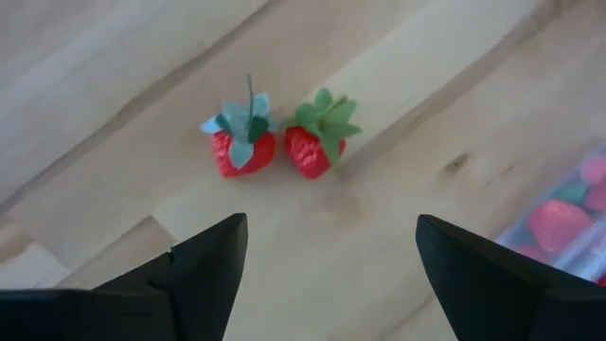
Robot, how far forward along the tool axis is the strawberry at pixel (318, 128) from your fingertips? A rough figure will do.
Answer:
Around 5cm.
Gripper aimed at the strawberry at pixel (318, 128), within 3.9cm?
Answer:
Yes.
